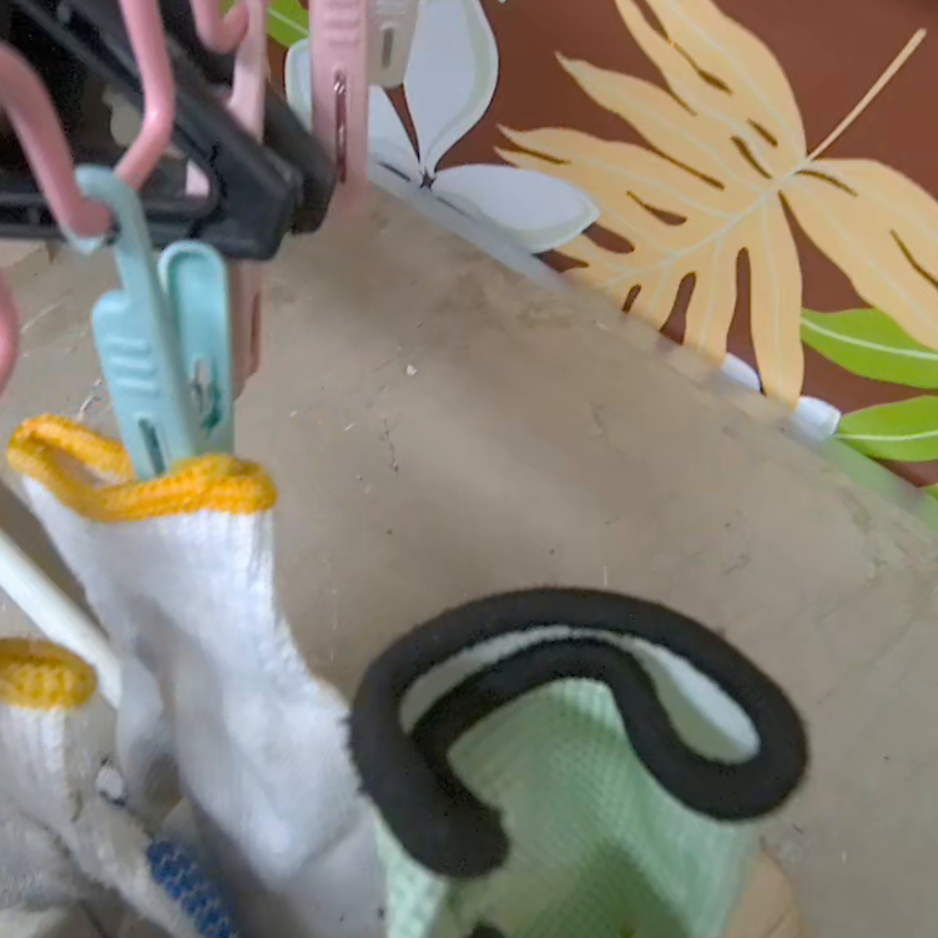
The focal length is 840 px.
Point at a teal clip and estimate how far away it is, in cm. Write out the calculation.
Position in the image: (161, 327)
Edge pixels: (92, 325), (229, 311)
Size in pixels = √((229 - 92)² + (325 - 311)²) = 138 px
Actual size ≈ 2.7 cm
Distance = focal length × actual size / size in pixels = 840 × 2.7 / 138 = 16.4 cm
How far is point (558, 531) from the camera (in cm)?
37.8
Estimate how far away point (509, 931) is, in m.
0.096
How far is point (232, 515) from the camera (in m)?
0.176
